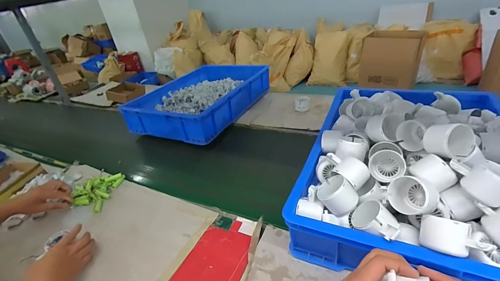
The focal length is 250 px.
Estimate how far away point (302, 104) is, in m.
1.03
